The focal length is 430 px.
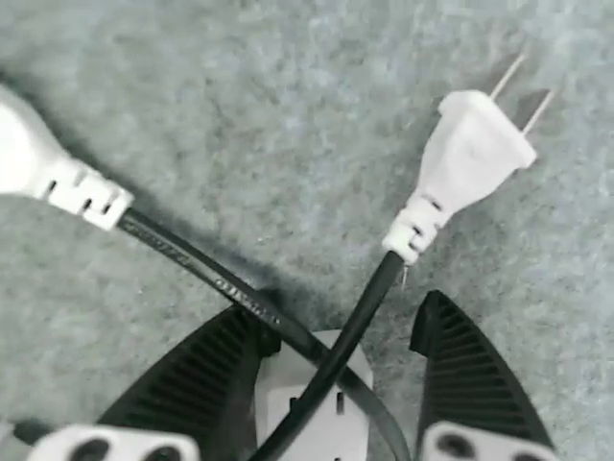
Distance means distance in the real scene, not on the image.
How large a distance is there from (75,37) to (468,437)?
0.10 meters

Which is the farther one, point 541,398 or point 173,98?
point 541,398

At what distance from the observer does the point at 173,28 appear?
90 millimetres

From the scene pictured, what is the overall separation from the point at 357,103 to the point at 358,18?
0.059 feet

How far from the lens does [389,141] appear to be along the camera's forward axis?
0.11 meters

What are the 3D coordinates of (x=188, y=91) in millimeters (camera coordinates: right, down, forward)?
(-28, -31, 95)

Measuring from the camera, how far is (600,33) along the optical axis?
110 millimetres

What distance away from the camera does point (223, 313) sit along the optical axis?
112 millimetres

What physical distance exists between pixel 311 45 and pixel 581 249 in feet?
0.33

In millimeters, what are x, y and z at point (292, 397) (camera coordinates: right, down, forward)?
(-6, 40, 105)

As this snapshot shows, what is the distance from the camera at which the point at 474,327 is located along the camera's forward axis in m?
0.11

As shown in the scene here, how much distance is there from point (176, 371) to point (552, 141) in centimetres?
11.1

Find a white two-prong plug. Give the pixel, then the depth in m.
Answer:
(469,148), 0.102 m

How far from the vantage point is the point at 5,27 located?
8.4cm

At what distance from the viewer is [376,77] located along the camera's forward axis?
0.10 meters

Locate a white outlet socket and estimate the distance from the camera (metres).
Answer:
(336, 434), 0.116 metres

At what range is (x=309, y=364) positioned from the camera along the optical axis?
109 mm

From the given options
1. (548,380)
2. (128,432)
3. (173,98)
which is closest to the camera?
(128,432)

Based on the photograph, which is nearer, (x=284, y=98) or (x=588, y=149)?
(x=284, y=98)
